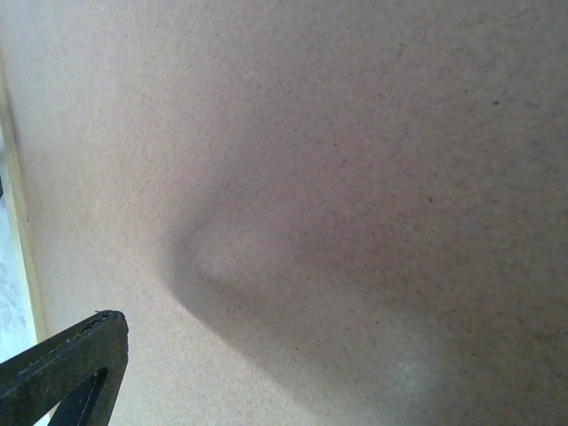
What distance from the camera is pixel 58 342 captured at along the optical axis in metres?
0.071

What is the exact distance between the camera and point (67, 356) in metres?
0.070

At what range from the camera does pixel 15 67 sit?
0.740 ft

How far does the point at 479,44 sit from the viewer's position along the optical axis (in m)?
0.082

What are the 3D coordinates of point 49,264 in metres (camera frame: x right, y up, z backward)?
(-0.167, -0.038, -0.244)

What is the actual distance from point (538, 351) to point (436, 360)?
2.6cm

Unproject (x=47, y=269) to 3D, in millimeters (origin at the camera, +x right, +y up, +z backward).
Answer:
(-171, -42, -248)

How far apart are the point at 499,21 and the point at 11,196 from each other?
0.308 m

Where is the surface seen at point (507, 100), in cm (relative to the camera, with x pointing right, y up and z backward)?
(5.2, 2.6, -8.0)

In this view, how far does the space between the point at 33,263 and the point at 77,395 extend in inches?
9.05

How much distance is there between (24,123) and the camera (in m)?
0.232

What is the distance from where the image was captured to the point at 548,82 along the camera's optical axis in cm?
7.6

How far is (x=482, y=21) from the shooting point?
0.266 ft

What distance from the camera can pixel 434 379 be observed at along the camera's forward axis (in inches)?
3.99

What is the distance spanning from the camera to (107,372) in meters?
0.085
